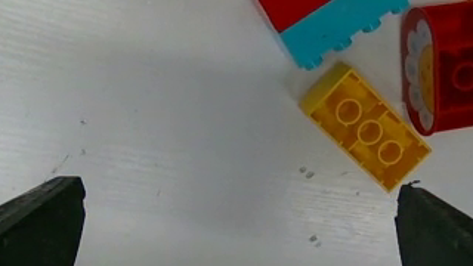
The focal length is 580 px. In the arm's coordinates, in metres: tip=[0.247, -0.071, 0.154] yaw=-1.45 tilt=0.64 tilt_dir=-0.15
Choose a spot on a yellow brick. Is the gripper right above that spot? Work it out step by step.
Yellow brick: at (340, 102)
Where the gripper would land: (192, 85)
Error right in the image ≈ 0.069 m
Error up in the image ≈ -0.006 m
Image right, in the arm's axes = (cos(yaw), sin(yaw)) = (cos(-1.45), sin(-1.45)) = (0.121, -0.993)
Image up, in the arm's axes = (-sin(yaw), cos(yaw)) = (0.993, 0.121)
Move = error right × image right + error up × image up = 0.069 × (0.121, -0.993) + (-0.006) × (0.993, 0.121) = (0.002, -0.069) m
Goal = tip + move = (0.247, -0.071) + (0.002, -0.069) = (0.249, -0.140) m
Distance to move = √(0.002² + (-0.069)²) = 0.069 m
Lined up (within 0.02 m)? 0.069 ≥ 0.02, so no
